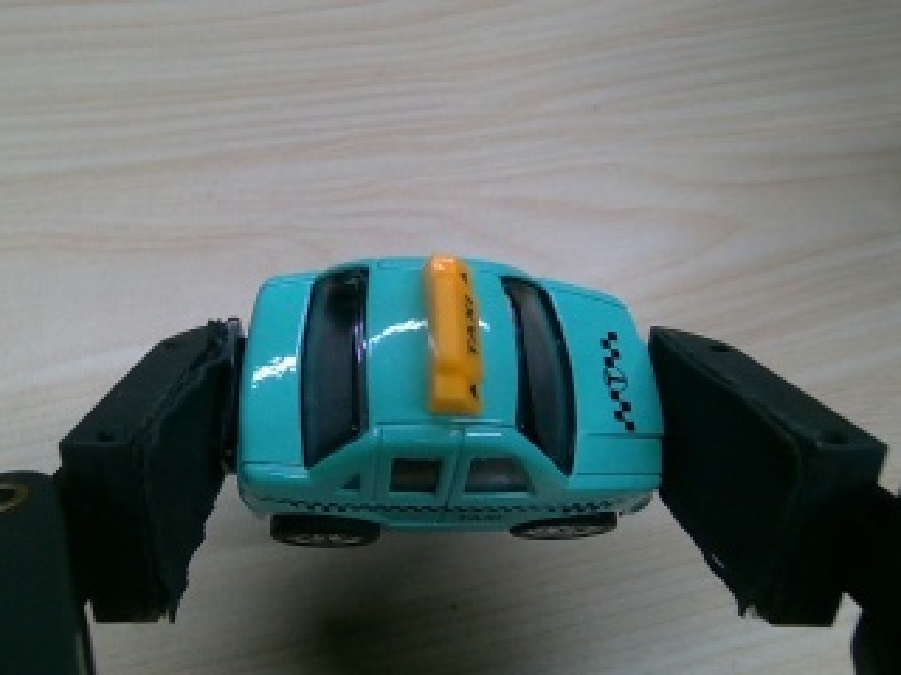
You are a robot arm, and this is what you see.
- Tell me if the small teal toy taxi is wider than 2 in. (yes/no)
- no
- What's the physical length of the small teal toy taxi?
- Looks like 2.2 in.
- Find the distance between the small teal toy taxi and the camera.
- Estimated at 2.8 in.
